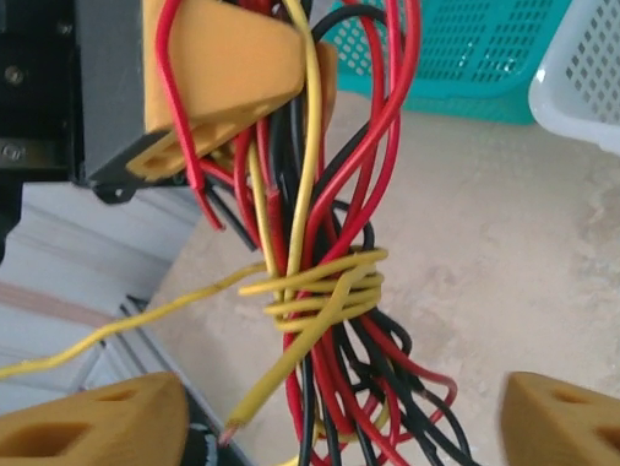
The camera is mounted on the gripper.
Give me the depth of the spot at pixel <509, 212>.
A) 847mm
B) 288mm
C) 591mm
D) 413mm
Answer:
D
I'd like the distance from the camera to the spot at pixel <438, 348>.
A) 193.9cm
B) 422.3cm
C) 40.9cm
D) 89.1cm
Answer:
C
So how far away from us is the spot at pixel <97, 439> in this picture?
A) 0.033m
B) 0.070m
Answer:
B
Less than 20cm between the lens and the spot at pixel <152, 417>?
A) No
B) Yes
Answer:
B
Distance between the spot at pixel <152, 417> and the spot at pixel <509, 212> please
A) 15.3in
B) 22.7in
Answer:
A
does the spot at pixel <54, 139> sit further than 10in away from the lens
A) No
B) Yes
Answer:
A
